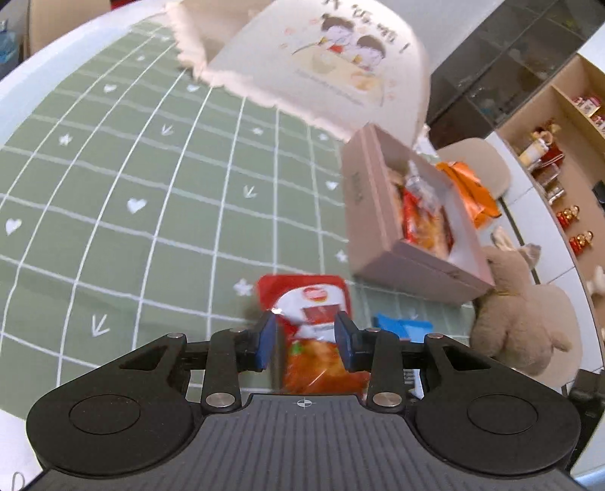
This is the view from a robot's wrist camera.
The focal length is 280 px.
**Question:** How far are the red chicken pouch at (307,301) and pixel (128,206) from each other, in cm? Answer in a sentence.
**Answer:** The red chicken pouch at (307,301) and pixel (128,206) are 16 centimetres apart.

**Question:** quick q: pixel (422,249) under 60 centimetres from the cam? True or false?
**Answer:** True.

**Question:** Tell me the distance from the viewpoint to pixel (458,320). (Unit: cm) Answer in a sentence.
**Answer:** From the viewpoint of this photo, pixel (458,320) is 35 centimetres away.

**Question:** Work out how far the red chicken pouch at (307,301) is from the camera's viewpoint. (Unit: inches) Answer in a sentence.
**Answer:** Seen from the camera, the red chicken pouch at (307,301) lies at a depth of 8 inches.

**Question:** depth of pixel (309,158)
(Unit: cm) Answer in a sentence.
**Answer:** Pixel (309,158) sits 34 centimetres from the camera.

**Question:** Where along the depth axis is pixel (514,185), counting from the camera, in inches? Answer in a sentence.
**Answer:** Measured from the camera, pixel (514,185) is 41 inches away.

